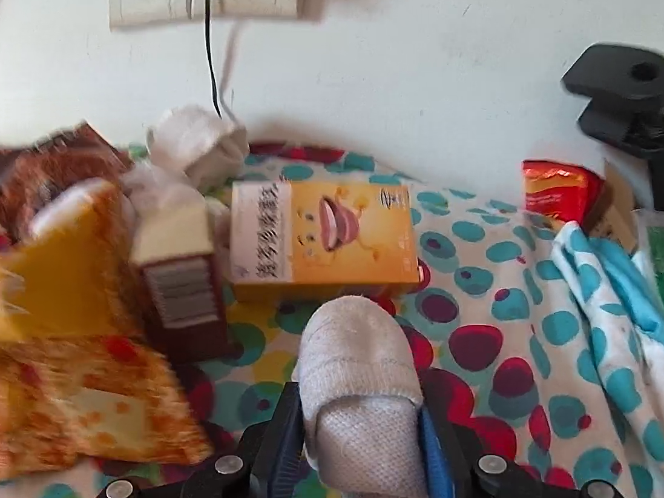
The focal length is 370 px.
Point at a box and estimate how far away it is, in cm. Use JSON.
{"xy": [304, 239], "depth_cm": 16.2}
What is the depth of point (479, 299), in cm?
20.1
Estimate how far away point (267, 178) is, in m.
0.258
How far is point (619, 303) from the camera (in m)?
0.178
